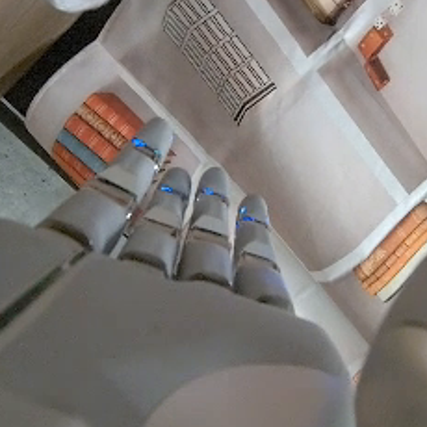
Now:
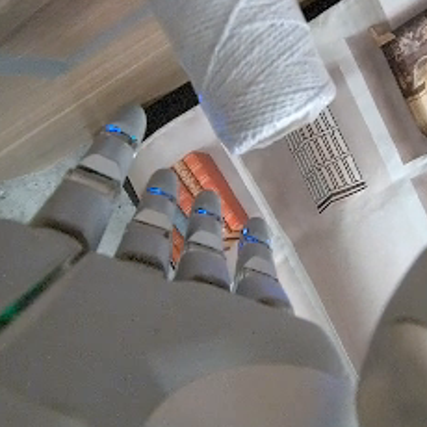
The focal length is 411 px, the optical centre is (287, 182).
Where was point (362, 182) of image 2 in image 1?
[271, 83]
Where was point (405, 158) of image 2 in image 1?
[308, 50]
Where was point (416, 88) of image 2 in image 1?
out of view
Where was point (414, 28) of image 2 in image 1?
out of view
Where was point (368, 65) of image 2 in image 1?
out of view
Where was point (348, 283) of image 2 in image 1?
[280, 186]
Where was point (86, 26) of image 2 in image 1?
out of view
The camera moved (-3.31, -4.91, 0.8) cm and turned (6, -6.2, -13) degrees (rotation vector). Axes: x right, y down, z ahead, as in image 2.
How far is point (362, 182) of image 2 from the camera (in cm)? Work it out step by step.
Same point in image 1: (271, 83)
Lens distortion: small, but non-square pixels can throw off triangulation
Depth by eye: about 45.5 cm
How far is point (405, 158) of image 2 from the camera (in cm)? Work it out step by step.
Same point in image 1: (308, 50)
Lens distortion: small, but non-square pixels can throw off triangulation
Depth by eye: about 45.1 cm
